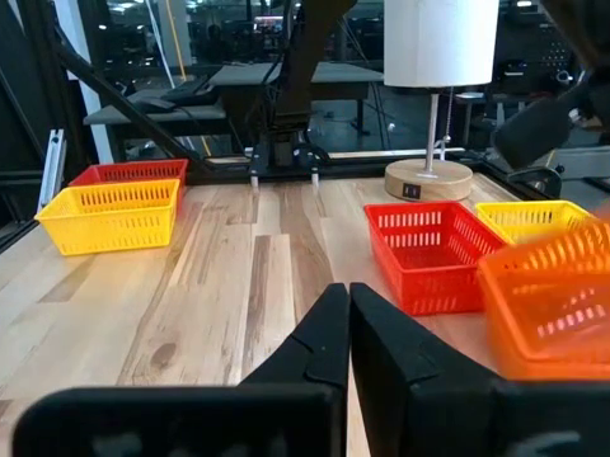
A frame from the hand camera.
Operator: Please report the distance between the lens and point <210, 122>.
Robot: 109.0cm
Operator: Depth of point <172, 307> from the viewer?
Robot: 39.9cm
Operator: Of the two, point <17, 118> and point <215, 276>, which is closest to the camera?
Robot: point <215, 276>
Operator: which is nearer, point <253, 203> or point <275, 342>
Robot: point <275, 342>
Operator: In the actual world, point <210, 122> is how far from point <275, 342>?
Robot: 85.7cm
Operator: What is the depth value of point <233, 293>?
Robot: 41.8cm
